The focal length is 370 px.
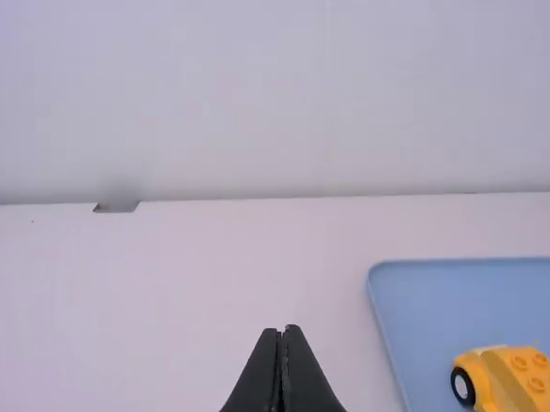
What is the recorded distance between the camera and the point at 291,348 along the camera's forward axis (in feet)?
0.26

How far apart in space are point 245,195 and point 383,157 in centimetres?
22.9

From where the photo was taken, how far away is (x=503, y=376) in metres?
0.25

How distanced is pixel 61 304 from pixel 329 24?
0.47m

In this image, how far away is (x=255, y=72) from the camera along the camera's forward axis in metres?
0.51

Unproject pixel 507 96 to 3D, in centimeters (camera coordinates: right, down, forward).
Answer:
(33.7, -15.9, 53.1)

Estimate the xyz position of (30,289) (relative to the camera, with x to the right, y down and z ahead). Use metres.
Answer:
(-0.278, 0.096, 0.418)

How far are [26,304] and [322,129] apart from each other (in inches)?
17.16

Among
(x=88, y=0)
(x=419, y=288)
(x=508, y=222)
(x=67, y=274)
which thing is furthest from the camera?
(x=508, y=222)

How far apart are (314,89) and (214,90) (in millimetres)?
142

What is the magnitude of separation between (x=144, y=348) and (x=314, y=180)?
0.36 metres

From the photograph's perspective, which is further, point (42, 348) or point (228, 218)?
point (228, 218)

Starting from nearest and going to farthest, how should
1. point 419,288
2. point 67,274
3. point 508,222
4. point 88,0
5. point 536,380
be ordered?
point 536,380 < point 419,288 < point 67,274 < point 88,0 < point 508,222

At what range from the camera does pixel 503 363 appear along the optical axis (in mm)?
255

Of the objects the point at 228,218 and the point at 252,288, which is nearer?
the point at 252,288

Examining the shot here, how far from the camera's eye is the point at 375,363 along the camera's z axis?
1.079ft

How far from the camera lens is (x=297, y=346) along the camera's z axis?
0.08m

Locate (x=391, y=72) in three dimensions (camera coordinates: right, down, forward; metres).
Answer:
(0.162, -0.187, 0.514)

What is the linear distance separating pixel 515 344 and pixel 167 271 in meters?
0.37

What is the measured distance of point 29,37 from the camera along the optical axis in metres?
0.49

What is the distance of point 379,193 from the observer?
0.61 m

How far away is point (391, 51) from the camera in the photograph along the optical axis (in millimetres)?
500

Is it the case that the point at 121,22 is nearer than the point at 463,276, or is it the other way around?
the point at 463,276
